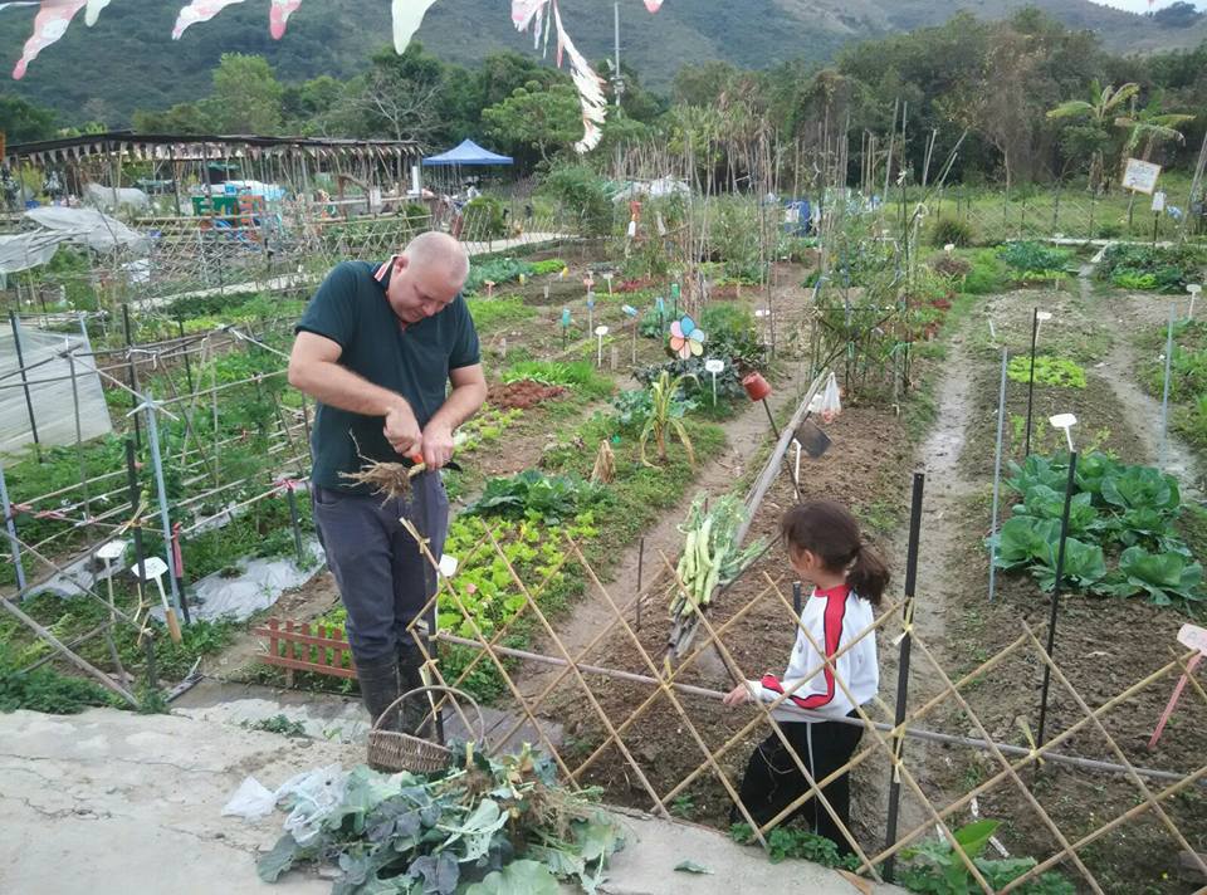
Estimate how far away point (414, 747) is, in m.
2.56
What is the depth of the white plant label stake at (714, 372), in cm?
677.0
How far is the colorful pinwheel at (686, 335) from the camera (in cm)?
666.8
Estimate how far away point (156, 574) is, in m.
3.85
